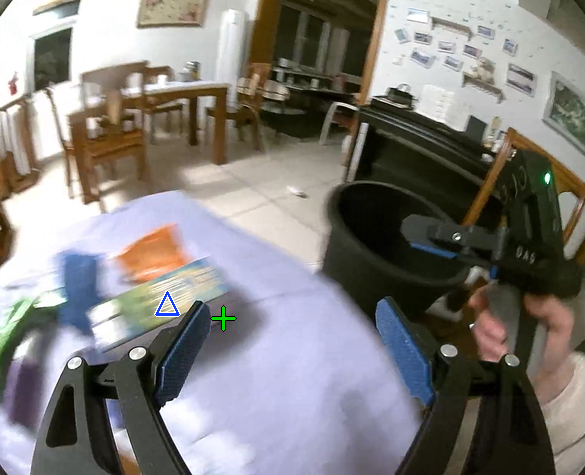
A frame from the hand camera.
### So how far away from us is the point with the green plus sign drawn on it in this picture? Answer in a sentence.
The point with the green plus sign drawn on it sits about 20 cm away.

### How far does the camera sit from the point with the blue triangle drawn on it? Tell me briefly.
Roughly 16 cm.

